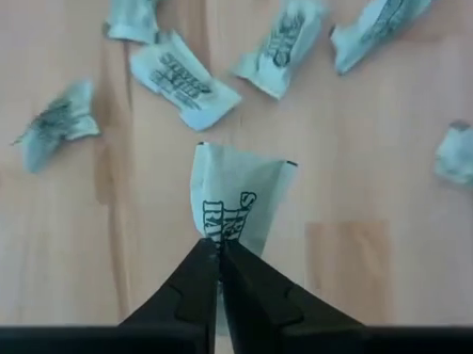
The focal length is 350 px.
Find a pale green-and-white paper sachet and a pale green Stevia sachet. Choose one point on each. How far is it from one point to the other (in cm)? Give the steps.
Pale green-and-white paper sachet: at (390, 14), depth ≈ 16.6 cm
Pale green Stevia sachet: at (167, 68), depth ≈ 18.0 cm
Gap across the image ≈ 11.2 cm
Depth gap = 18.0 - 16.6 = 1.4 cm
Total distance = sqrt(gap across the image^2 + depth gap^2) = sqrt(11.2^2 + 1.4^2) = 11.3 cm
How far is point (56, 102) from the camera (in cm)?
18.2
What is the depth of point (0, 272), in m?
0.19
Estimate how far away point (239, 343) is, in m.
0.08
